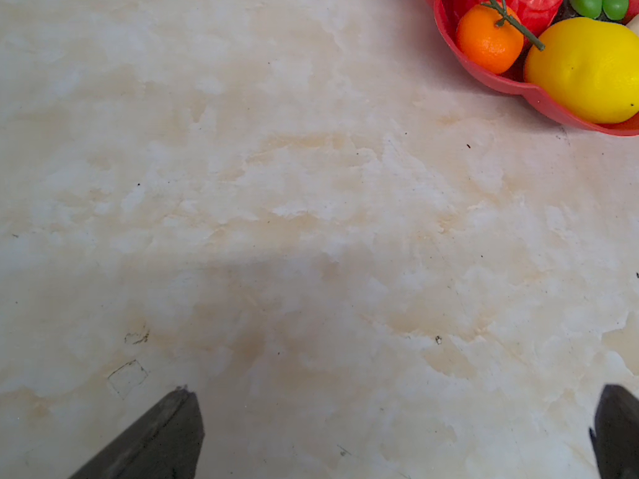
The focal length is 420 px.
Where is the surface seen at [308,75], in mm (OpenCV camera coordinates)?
(-6, -103, 272)

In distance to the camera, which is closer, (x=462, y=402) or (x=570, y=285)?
(x=462, y=402)

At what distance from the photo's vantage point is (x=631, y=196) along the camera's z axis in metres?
0.255

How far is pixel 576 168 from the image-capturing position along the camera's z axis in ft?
0.854

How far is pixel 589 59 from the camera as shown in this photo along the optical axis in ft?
0.681

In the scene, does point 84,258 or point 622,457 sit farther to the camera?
point 84,258

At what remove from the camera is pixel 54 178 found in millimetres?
236

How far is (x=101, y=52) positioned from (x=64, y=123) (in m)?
0.050

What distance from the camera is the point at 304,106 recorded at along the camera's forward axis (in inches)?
10.33

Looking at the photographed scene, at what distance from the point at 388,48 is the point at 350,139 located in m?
0.083

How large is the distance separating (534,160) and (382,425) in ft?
0.600

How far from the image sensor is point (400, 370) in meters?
0.210

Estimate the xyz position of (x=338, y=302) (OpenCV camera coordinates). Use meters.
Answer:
(0.012, 0.029, 0.220)

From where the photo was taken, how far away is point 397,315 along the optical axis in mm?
219

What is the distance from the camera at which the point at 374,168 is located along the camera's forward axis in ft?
0.819

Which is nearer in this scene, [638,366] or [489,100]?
[638,366]

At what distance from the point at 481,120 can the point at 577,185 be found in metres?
0.077

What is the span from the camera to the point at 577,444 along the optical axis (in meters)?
0.201

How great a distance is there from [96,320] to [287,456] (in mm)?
102

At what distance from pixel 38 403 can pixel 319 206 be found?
5.56 inches

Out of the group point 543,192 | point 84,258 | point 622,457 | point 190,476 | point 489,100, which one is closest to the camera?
point 622,457

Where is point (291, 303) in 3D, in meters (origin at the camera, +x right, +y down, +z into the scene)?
(-0.012, 0.028, 0.219)

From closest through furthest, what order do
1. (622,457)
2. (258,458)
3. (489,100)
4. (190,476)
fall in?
(622,457), (190,476), (258,458), (489,100)
